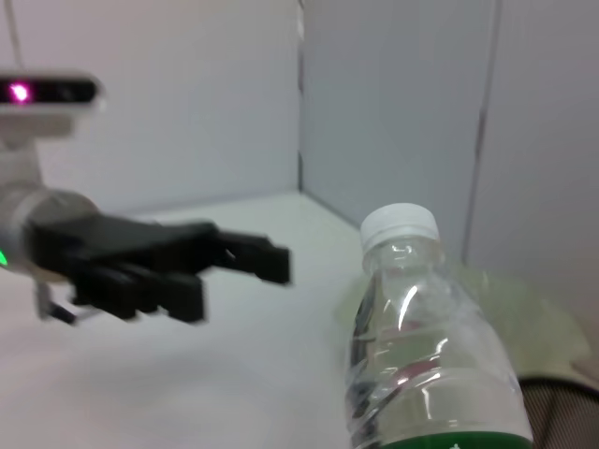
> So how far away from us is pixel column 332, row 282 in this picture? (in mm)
690 millimetres.
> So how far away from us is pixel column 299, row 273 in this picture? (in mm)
709 millimetres.
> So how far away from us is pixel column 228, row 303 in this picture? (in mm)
639 millimetres.
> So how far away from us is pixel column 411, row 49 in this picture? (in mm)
661 millimetres.
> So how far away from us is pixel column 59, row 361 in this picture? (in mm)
532 millimetres.
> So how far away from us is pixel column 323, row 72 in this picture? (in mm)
846 millimetres.
